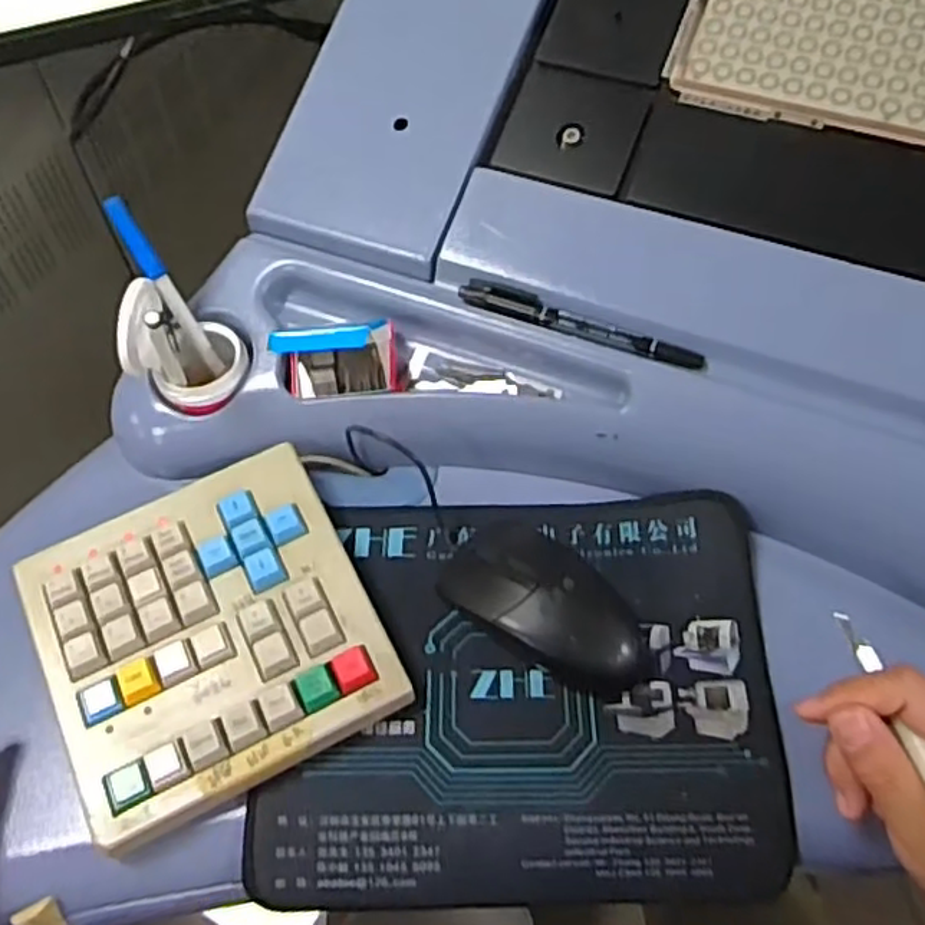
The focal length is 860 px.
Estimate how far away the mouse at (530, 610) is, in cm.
43.6
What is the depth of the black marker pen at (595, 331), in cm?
47.0
